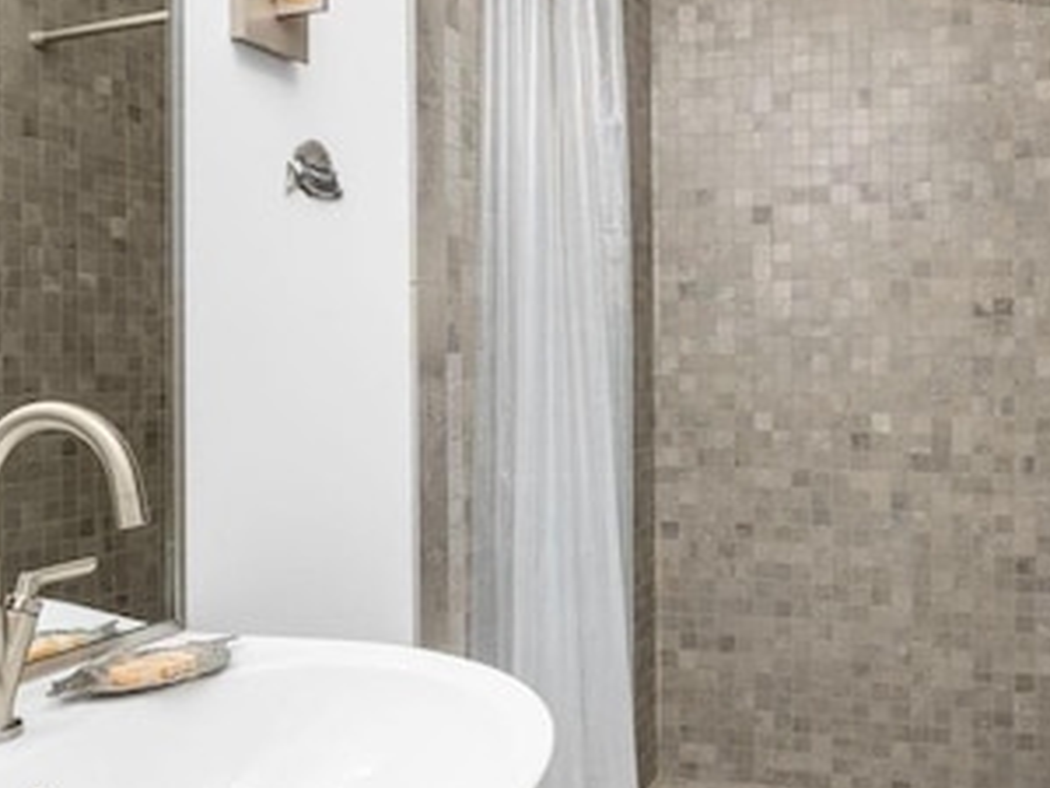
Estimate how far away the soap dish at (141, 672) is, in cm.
109.3
